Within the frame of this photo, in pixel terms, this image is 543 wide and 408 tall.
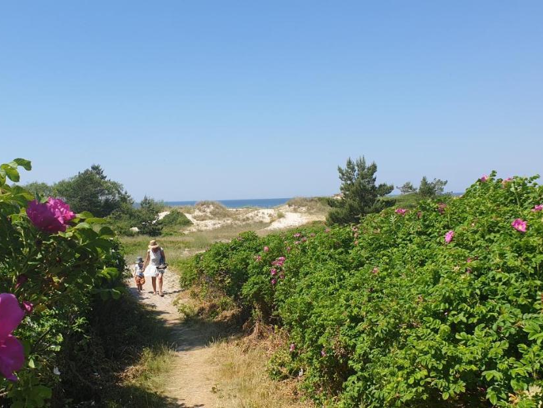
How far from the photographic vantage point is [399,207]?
5341 millimetres

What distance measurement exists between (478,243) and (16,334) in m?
3.12

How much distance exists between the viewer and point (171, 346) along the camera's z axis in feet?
21.4

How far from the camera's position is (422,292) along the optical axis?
2905 mm

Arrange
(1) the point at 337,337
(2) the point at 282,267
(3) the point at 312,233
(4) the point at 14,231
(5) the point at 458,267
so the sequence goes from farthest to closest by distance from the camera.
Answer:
(3) the point at 312,233, (2) the point at 282,267, (1) the point at 337,337, (5) the point at 458,267, (4) the point at 14,231

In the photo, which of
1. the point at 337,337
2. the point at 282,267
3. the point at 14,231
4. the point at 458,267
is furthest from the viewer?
the point at 282,267

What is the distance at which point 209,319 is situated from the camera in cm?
792

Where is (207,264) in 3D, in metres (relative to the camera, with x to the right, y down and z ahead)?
(-1.26, 1.16, 8.25)

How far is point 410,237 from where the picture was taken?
14.0 ft

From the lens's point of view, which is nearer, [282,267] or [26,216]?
[26,216]

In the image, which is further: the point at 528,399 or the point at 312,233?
the point at 312,233

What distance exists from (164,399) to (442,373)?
336 cm

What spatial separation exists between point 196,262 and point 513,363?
776cm

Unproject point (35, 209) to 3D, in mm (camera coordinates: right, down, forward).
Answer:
(-758, 18, 1299)

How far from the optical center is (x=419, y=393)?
8.34ft

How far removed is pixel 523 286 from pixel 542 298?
12cm

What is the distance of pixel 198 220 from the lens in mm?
46105

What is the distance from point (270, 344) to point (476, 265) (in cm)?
345

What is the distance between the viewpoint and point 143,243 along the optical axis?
76.0ft

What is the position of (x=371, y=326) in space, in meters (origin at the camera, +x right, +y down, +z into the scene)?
(0.70, 0.87, 3.18)

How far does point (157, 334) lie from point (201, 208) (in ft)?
143

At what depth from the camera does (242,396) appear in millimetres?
4537

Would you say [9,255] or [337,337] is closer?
[9,255]
